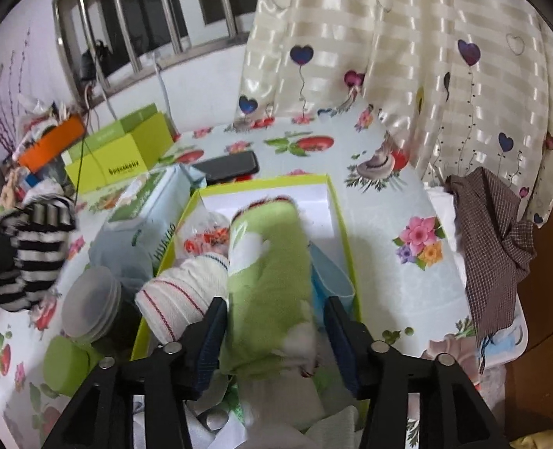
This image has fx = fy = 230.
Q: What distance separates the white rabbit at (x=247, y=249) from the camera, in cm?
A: Its depth is about 13.7 cm.
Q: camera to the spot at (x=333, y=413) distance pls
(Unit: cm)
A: 10.5 cm from the camera.
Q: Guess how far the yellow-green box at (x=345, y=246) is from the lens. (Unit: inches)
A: It's roughly 6.7 in from the lens.
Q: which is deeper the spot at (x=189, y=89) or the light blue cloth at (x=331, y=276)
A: The spot at (x=189, y=89) is farther.
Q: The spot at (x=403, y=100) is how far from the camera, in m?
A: Roughly 0.400 m from the viewpoint.
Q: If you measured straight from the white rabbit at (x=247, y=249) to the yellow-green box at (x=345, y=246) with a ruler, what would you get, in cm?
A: 7.7 cm
